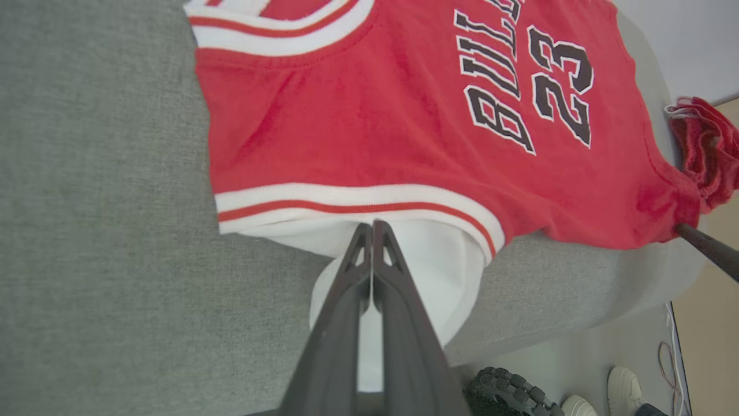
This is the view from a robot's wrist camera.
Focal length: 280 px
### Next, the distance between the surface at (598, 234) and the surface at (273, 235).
Close to 25 cm.

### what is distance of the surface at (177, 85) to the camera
Close to 11 cm.

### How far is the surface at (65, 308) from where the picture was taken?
Around 9 cm.

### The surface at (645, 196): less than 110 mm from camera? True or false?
False

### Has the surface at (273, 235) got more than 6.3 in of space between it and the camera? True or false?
False

